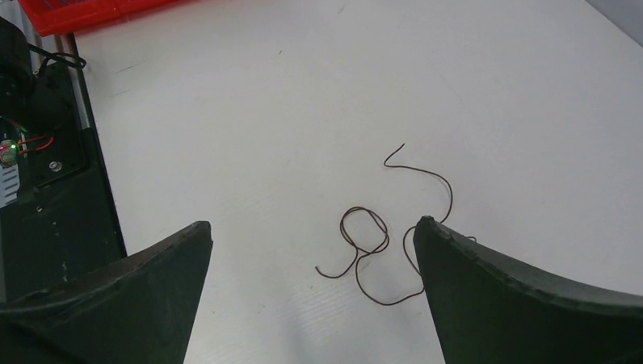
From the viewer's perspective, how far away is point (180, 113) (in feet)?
1.511

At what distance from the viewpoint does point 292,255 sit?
1.239 ft

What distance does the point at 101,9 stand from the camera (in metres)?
0.505

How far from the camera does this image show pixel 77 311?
64 mm

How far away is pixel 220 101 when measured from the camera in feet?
1.525

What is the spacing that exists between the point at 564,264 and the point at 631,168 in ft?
0.480

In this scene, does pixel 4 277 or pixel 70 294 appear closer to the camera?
pixel 70 294

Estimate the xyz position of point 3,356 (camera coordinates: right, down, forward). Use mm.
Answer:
(-48, 26, 51)

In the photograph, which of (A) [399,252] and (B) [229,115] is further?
(B) [229,115]

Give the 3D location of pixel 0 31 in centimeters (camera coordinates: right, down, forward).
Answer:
(-34.9, -16.3, 36.3)

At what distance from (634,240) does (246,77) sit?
19.47 inches

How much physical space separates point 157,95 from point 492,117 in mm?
447

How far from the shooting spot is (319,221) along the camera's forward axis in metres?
0.392

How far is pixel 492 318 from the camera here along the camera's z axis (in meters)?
0.085

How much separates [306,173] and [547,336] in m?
0.359

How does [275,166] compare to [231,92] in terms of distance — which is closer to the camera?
[275,166]

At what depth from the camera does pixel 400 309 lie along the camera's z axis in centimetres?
35.2
